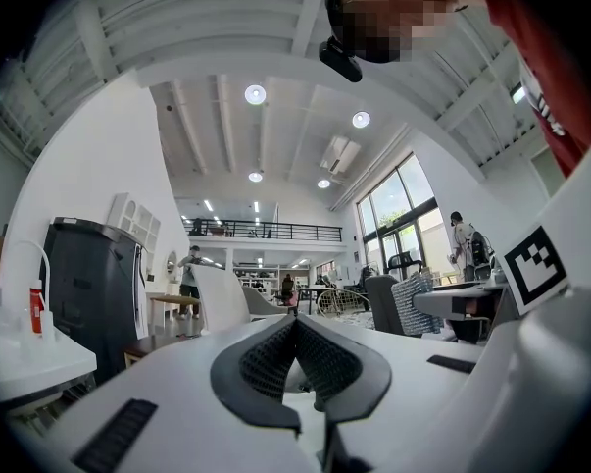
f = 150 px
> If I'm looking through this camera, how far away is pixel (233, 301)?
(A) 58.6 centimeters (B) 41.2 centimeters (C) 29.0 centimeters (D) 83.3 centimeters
(D) 83.3 centimeters
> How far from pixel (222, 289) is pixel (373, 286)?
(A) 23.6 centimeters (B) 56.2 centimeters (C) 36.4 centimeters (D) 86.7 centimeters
(D) 86.7 centimeters
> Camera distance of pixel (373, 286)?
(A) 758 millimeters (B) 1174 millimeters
(A) 758 millimeters
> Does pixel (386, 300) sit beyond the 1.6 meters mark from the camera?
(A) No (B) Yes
(A) No
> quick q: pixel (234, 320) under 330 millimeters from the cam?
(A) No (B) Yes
(A) No
